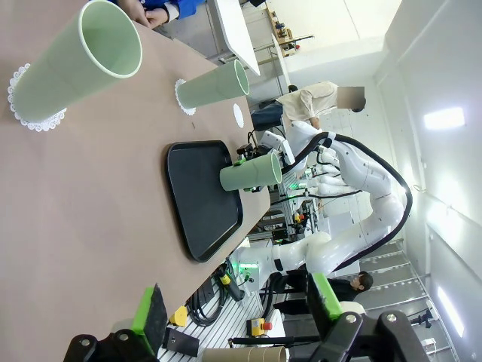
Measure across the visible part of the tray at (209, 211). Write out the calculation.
Physical size ≈ 26.1 cm
Edge pixels: (192, 143), (218, 248)
Apparent size = √((218 − 192)² + (248 − 143)²) = 108 px
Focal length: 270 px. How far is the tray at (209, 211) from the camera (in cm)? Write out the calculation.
Depth = focal length × physical size ÷ apparent size = 270 × 26.1 ÷ 108 = 65.2 cm
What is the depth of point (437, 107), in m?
2.36
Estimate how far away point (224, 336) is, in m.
0.87
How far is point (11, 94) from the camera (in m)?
0.23
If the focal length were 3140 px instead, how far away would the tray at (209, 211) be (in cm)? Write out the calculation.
Depth = focal length × physical size ÷ apparent size = 3140 × 26.1 ÷ 108 = 758.8 cm
